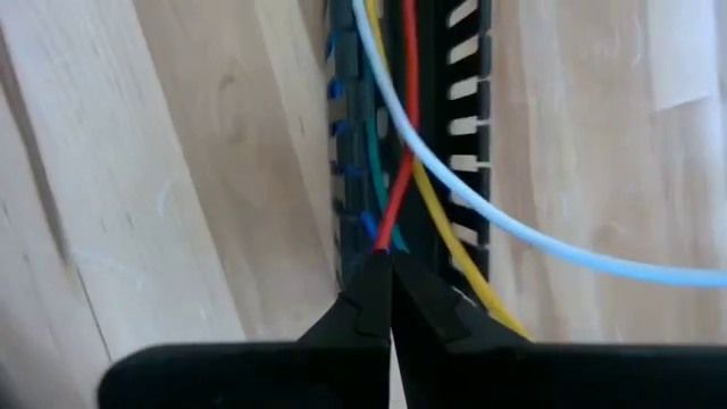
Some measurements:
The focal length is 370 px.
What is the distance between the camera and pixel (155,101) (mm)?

144 mm

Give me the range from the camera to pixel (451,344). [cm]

6.1 cm

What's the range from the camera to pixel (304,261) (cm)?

16.3 cm

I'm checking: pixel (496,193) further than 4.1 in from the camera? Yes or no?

yes

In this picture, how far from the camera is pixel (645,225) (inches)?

7.6 in

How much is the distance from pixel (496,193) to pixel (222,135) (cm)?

12.7 cm

